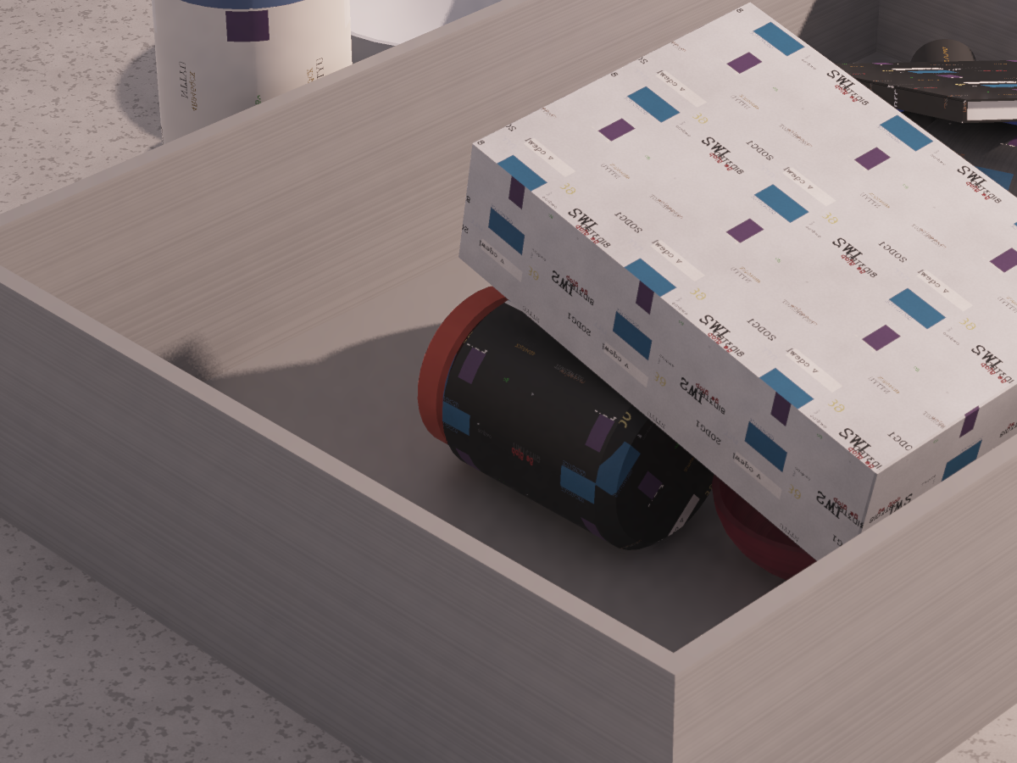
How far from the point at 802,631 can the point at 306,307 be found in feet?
1.378

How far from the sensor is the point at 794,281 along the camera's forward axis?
1139 millimetres

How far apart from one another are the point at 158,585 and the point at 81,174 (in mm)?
385

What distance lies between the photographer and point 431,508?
1.245m

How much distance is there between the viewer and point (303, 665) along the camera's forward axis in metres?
1.118

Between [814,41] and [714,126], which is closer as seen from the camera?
[714,126]

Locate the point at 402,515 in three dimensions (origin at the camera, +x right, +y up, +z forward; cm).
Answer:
(-3.7, -4.6, 103.4)

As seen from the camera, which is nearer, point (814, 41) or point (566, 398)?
point (566, 398)

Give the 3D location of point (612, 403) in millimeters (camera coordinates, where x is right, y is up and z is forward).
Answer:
(41, -9, 1178)

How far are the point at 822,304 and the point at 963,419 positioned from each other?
72 mm

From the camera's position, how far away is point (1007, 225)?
1.174 meters

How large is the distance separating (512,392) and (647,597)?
98 millimetres

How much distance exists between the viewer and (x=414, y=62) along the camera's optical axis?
1.350m

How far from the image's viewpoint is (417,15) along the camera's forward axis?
1.611 meters

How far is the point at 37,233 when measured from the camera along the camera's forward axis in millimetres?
1226

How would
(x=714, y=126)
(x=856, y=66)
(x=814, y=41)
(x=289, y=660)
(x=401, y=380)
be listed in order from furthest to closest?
(x=814, y=41) → (x=856, y=66) → (x=401, y=380) → (x=714, y=126) → (x=289, y=660)

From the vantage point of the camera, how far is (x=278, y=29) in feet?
4.292
